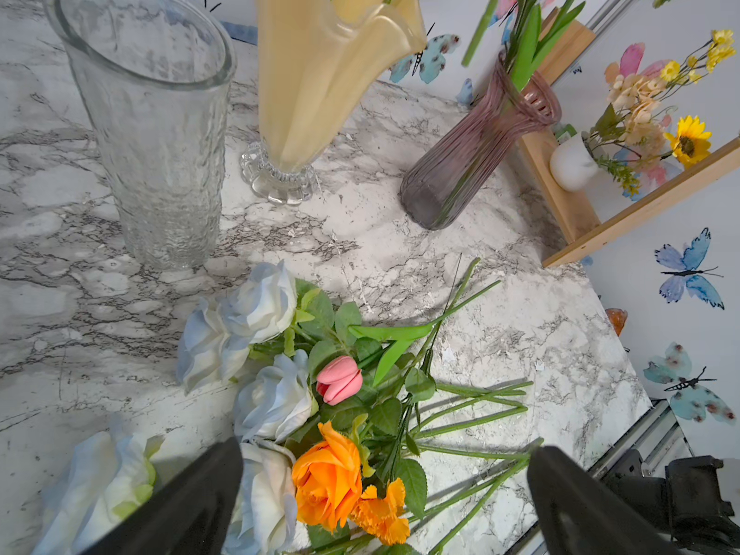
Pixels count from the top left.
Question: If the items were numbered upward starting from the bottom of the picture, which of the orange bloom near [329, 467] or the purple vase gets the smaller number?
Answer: the orange bloom

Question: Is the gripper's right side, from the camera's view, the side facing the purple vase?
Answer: yes

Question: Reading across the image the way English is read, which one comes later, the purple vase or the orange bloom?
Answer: the purple vase

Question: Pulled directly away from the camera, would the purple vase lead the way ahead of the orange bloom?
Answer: yes

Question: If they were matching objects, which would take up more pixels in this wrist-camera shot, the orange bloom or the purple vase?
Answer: the orange bloom

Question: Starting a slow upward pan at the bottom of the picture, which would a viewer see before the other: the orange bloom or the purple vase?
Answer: the orange bloom

